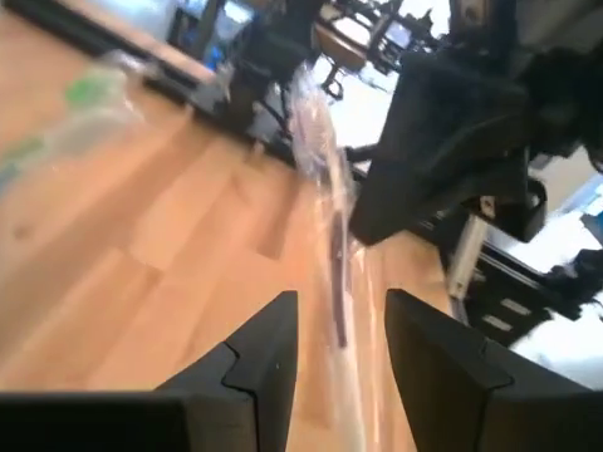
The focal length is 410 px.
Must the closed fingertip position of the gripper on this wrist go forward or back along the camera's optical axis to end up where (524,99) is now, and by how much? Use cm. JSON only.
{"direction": "forward", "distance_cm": 3.2}

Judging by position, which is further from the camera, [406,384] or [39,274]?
[39,274]

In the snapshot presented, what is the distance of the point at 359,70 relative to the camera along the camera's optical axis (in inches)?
70.02

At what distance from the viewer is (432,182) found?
16.5 cm

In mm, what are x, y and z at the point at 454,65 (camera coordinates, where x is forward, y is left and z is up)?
(154, -58, 61)

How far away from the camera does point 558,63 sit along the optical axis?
0.154 meters

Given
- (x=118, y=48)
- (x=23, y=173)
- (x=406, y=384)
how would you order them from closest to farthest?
1. (x=406, y=384)
2. (x=23, y=173)
3. (x=118, y=48)

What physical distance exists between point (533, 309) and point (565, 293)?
6.1 cm

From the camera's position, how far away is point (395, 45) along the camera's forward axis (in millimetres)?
2037

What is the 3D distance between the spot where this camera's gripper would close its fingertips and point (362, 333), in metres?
0.300

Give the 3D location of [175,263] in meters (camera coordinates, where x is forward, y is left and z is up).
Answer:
(0.350, 0.108, -0.032)

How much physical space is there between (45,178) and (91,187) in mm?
35

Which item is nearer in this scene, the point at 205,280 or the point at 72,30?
the point at 205,280

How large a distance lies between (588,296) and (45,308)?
2.409 ft

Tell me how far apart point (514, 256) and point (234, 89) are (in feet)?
1.763

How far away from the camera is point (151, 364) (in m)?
0.272

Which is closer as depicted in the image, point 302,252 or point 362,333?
point 362,333

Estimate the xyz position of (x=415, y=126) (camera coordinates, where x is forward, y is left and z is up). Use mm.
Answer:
(170, -48, 42)

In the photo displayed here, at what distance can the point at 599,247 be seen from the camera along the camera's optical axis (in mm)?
628

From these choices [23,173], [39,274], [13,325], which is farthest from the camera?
[39,274]

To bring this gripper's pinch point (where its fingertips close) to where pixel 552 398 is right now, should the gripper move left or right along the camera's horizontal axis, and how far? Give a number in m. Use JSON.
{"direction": "right", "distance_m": 0.017}

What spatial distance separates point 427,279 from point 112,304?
394 millimetres

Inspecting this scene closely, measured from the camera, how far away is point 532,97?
157mm

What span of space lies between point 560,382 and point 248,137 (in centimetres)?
55.2

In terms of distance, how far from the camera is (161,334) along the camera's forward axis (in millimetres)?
291

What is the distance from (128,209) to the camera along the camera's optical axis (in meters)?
0.373

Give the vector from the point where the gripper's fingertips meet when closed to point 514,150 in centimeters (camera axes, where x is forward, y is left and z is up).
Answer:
(5.7, -7.6, 5.2)
